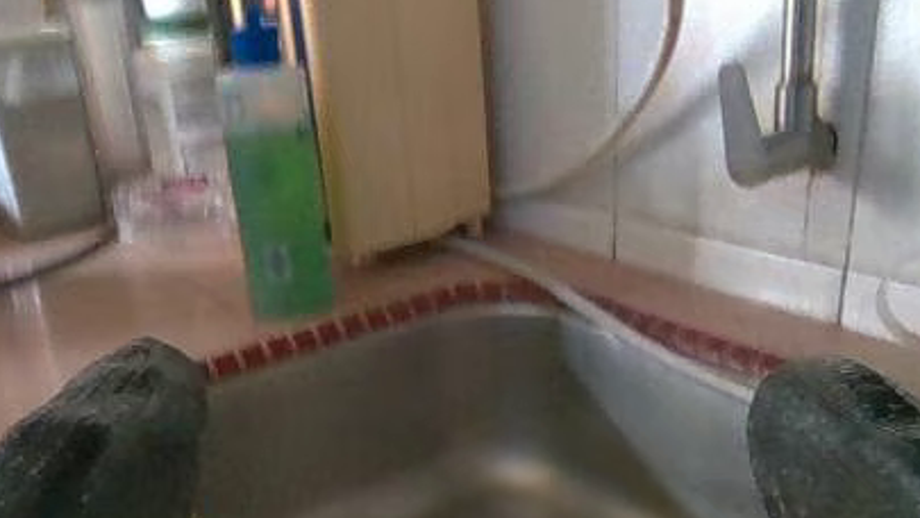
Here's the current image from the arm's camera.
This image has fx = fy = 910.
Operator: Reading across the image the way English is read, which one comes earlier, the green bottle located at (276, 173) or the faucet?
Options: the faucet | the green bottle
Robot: the green bottle
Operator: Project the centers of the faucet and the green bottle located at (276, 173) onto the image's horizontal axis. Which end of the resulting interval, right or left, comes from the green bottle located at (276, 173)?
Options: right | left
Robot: left
